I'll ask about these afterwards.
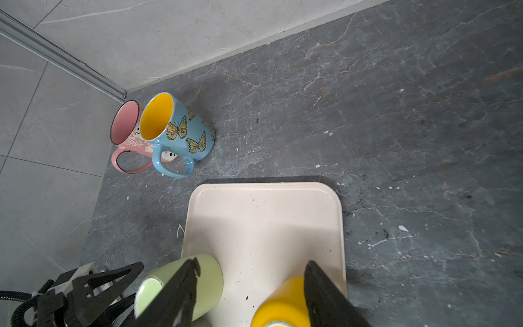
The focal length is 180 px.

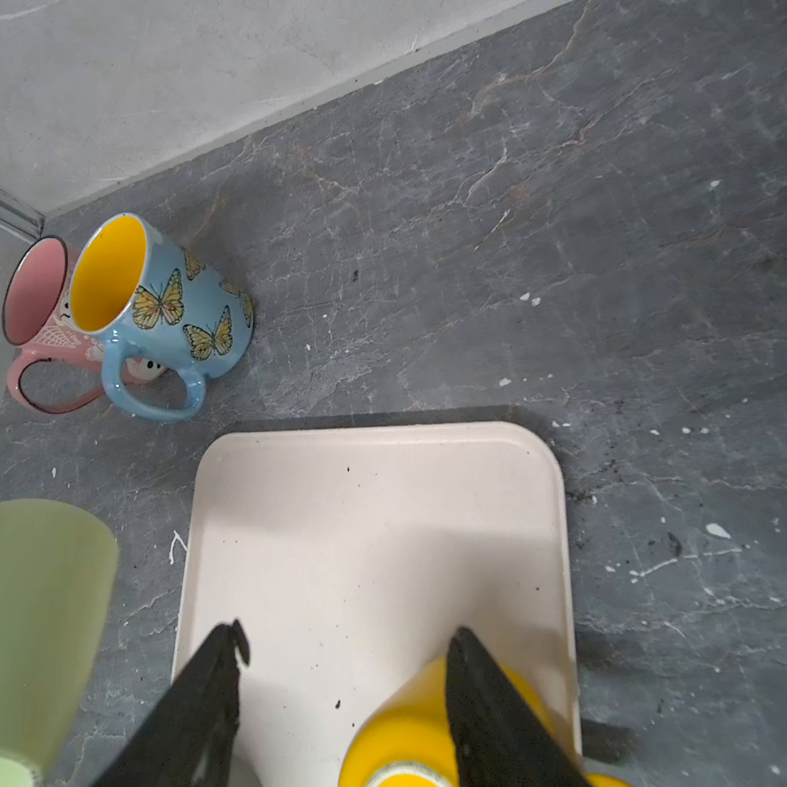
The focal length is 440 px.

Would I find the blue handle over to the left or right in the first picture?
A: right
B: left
B

